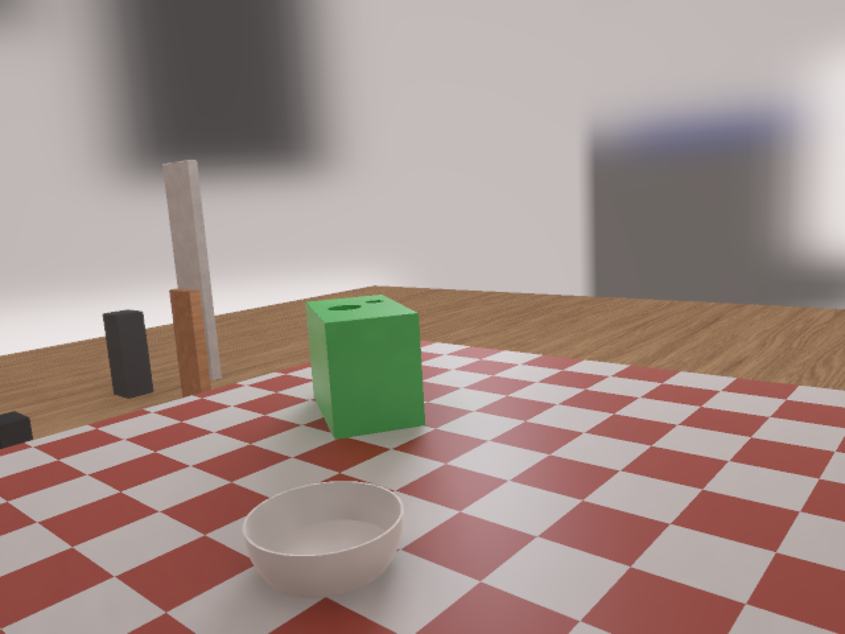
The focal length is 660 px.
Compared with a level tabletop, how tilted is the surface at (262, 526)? approximately 77°
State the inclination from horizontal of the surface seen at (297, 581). approximately 71°
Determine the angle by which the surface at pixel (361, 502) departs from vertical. approximately 14°
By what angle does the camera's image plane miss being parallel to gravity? approximately 10°
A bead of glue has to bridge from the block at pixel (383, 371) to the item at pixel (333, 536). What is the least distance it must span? approximately 0.11 metres
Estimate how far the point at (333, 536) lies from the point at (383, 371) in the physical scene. approximately 0.15 metres
